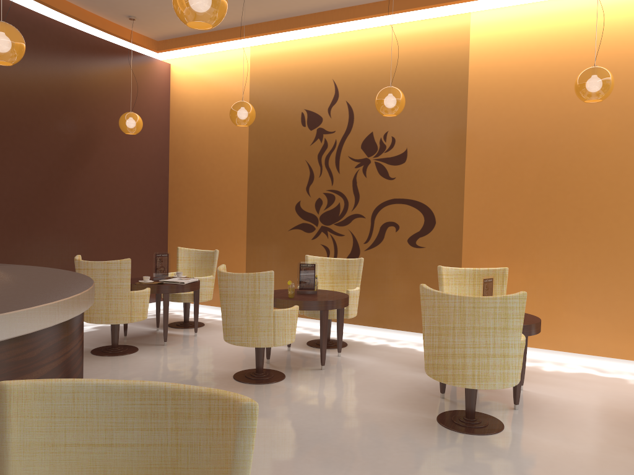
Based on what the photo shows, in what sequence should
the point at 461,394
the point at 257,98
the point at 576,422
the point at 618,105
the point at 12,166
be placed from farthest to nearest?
the point at 257,98
the point at 12,166
the point at 618,105
the point at 461,394
the point at 576,422

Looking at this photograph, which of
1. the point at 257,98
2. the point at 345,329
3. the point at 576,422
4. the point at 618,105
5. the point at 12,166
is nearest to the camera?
the point at 576,422

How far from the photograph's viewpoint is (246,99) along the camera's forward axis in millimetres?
7848

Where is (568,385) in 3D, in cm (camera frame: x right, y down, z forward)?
(230, 135, 503)

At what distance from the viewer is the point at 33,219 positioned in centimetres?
651

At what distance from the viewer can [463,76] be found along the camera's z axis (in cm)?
636

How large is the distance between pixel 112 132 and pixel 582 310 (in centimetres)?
632

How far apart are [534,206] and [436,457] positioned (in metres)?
3.51

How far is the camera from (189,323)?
723 centimetres

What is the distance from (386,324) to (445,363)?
311 cm

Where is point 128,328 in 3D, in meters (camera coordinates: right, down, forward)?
(-2.40, 1.16, 7.00)

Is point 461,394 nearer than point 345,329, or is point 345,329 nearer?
point 461,394

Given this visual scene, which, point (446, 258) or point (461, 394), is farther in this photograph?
point (446, 258)

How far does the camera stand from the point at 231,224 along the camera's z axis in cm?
802

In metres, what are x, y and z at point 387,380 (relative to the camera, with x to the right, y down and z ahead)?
(0.64, 1.31, 5.04)

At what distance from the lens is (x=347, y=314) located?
6.14 m

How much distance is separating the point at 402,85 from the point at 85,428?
5.93 metres

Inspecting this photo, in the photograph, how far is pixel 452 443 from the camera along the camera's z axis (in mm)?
3653

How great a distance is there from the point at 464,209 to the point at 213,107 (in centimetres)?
401

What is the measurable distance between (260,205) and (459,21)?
3.49m

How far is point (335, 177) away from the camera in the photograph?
23.6 ft

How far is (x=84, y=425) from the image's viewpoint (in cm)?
157
